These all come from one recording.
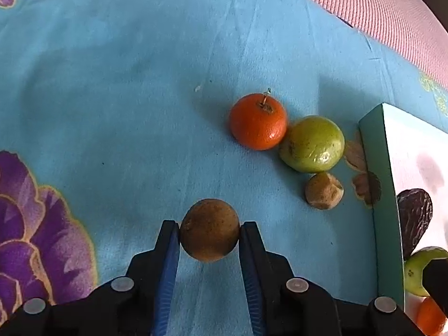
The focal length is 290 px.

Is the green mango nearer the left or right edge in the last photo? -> right
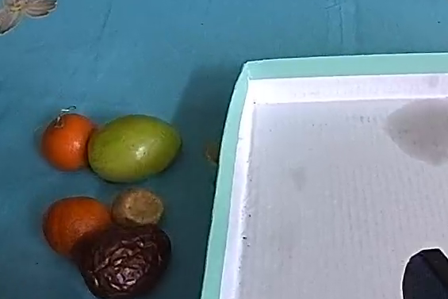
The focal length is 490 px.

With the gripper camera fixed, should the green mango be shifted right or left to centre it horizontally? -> right
